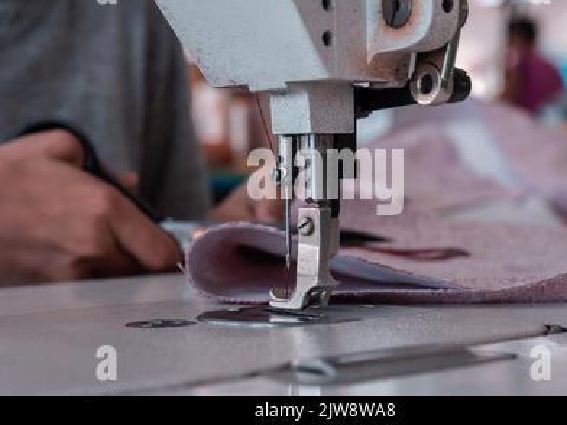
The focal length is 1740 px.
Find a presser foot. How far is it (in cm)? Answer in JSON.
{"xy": [311, 262], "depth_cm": 60.7}
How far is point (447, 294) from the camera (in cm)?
64.0
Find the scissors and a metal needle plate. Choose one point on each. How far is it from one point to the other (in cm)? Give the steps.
Scissors: pixel (148, 210), depth ≈ 80.5 cm
Metal needle plate: pixel (272, 317), depth ≈ 61.1 cm
Offset in the image plane ≈ 7.3 cm
Depth offset = 80.5 - 61.1 = 19.4 cm
Total distance = sqrt(offset in the image plane^2 + depth offset^2) = sqrt(7.3^2 + 19.4^2) = 20.7 cm
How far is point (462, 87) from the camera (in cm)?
61.9
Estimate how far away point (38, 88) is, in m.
0.89
